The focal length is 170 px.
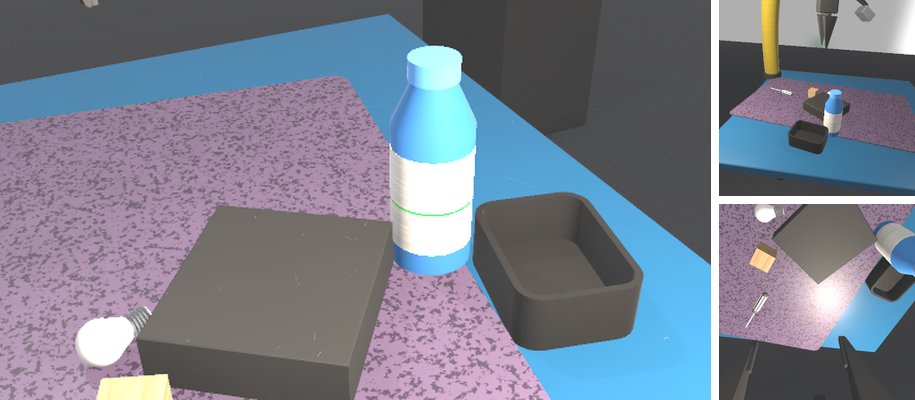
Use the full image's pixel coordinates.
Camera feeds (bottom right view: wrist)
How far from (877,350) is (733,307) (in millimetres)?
1865

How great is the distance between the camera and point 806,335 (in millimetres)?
452

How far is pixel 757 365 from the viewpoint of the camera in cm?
191.1

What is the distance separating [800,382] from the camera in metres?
2.24

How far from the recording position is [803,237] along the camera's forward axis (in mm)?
262

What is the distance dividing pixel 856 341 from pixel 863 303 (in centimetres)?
14.4

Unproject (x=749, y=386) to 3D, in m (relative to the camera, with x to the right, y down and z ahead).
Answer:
(-0.853, 1.080, 2.196)

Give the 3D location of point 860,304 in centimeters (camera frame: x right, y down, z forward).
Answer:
(10.3, 0.5, 40.5)

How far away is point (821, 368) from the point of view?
6.796 ft

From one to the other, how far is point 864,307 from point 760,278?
245 millimetres

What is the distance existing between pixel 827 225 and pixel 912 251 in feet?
0.40

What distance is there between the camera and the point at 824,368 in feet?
6.82

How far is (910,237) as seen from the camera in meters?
0.23

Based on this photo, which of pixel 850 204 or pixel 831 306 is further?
pixel 831 306

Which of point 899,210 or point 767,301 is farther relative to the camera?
point 767,301

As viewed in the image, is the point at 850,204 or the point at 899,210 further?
the point at 899,210

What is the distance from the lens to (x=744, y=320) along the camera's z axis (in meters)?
0.40
